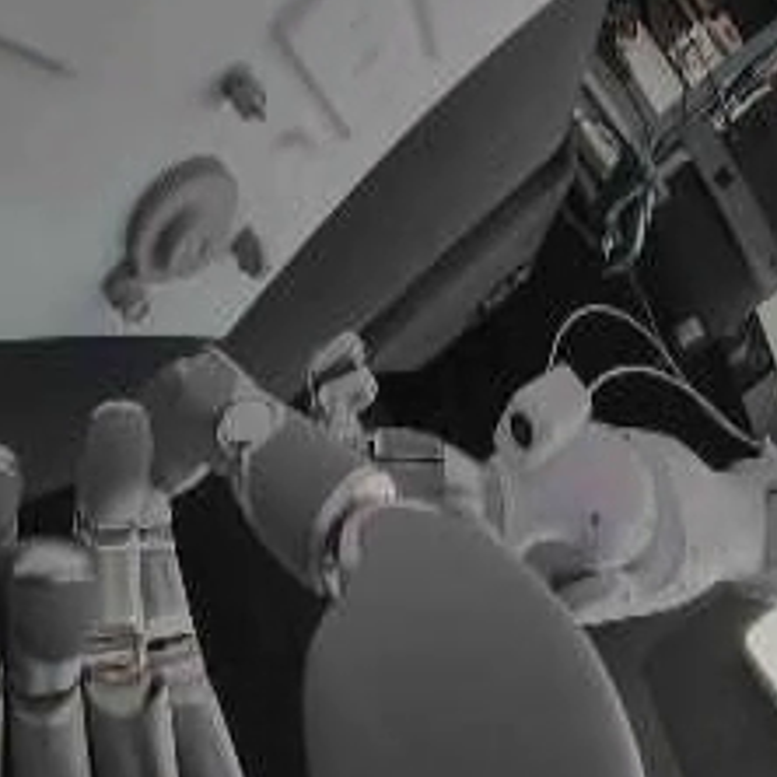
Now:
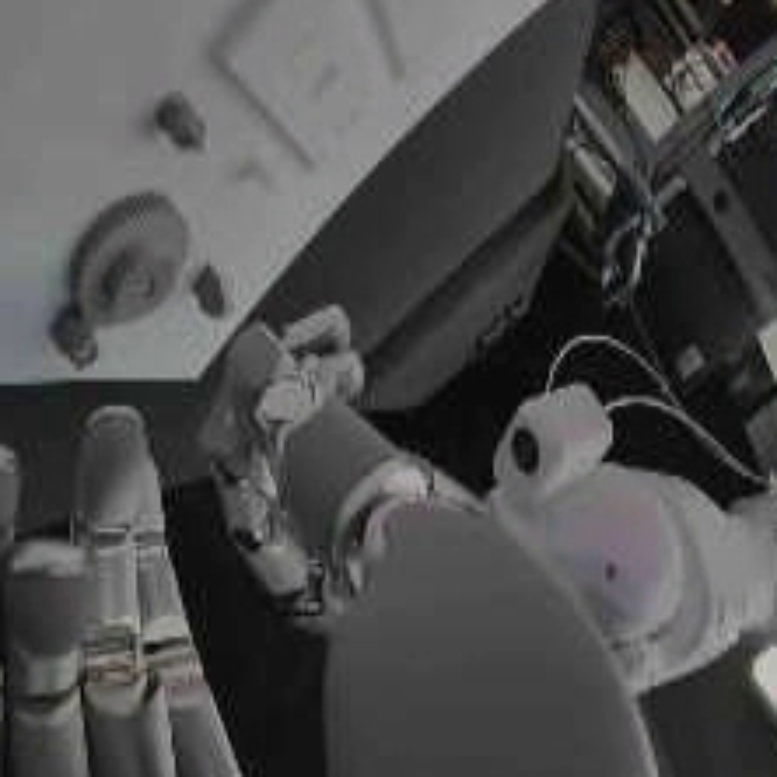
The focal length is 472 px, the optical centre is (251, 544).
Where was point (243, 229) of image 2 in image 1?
[283, 193]
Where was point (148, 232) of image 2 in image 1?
[203, 195]
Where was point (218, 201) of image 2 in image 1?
[265, 166]
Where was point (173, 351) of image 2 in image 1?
[211, 309]
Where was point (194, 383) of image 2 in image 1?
[222, 340]
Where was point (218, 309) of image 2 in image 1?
[256, 269]
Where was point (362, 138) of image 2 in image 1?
[394, 111]
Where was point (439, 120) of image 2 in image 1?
[462, 95]
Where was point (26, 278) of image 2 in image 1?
[89, 234]
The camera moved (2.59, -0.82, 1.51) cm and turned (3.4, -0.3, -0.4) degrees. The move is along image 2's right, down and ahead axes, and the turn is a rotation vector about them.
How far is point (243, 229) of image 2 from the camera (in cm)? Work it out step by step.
In image 1: (283, 193)
Lens distortion: too large to triangulate
Depth by eye ≈ 25.0 cm
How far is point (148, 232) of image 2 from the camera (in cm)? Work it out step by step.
In image 1: (203, 195)
Lens distortion: too large to triangulate
Depth by eye ≈ 18.6 cm
